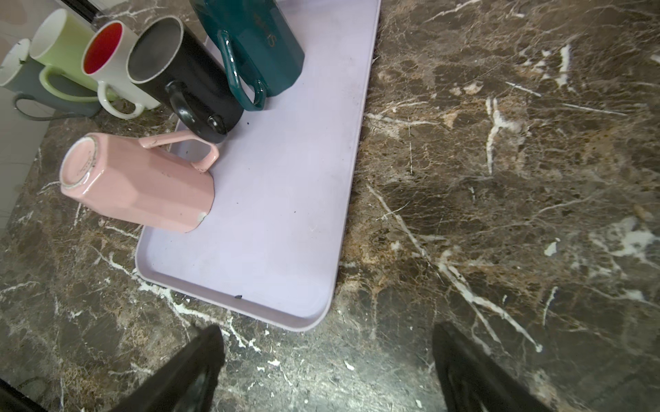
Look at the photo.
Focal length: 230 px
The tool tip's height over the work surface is 12 cm.
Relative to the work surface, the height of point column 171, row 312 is 0 cm.
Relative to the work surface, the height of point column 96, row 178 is 11 cm.
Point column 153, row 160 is 8 cm above the work surface.
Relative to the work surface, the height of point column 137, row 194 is 8 cm.
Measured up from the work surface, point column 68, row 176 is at 11 cm.
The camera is 22 cm above the work surface.
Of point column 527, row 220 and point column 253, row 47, point column 253, row 47 is higher.
